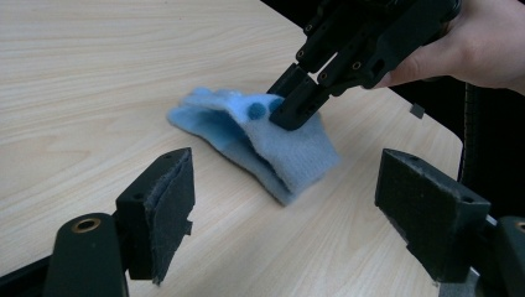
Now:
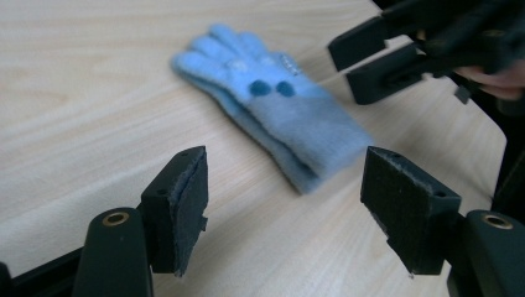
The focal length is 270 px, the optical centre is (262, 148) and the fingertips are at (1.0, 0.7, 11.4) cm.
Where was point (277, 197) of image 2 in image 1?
[264, 210]
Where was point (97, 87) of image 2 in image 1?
[111, 142]
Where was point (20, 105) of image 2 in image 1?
[55, 162]
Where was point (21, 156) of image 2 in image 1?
[62, 198]
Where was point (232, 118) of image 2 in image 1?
[220, 152]
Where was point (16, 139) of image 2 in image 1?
[56, 186]
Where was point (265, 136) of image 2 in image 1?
[251, 160]
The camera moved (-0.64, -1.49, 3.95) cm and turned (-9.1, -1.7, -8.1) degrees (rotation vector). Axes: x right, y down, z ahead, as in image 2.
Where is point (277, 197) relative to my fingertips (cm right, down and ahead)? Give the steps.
In image 1: (264, 210)
Lens distortion: small
Corrected for the turn = (264, 210) rotated by (9.1, 1.7, 8.1) degrees = (266, 166)
Parallax in y = 166 - 197 = -31 px
Pixels from centre = 166 - 148 = 18 px
Depth = (focal length * move down - pixels from centre * move ahead) / parallax = (270 * (-1.49) - 18 * 3.95) / (-31) = (-402.3 - 71.1) / (-31) = -473.4 / (-31) = 15.3 cm
Right of the camera = (x - centre x) * depth / focal length = (277 - 262) * 15.3 / 270 = 0.8 cm
Down from the camera = (y - centre y) * depth / focal length = (197 - 148) * 15.3 / 270 = 2.8 cm
From the fingertips = (right, down, depth) - fingertips = (0.8, 2.8, 15.3) - (1.0, 0.7, 11.4) = (-0.2, 2.1, 3.9) cm
Between the fingers? no
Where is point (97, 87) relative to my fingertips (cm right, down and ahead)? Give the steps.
In image 1: (111, 142)
Lens distortion: small
Corrected for the turn = (111, 142) rotated by (9.1, 1.7, 8.1) degrees = (123, 78)
Parallax in x = 123 - 97 = 26 px
Pixels from centre = 123 - 262 = -139 px
Depth = (focal length * move right - pixels from centre * move ahead) / parallax = (270 * (-0.64) - (-139) * 3.95) / 26 = (-172.8 - (-549.05)) / 26 = 376.25 / 26 = 14.5 cm
Right of the camera = (x - centre x) * depth / focal length = (97 - 262) * 14.5 / 270 = -8.9 cm
Down from the camera = (y - centre y) * depth / focal length = (87 - 148) * 14.5 / 270 = -3.3 cm
From the fingertips = (right, down, depth) - fingertips = (-8.9, -3.3, 14.5) - (1.0, 0.7, 11.4) = (-9.9, -4.0, 3.1) cm
Between the fingers? no
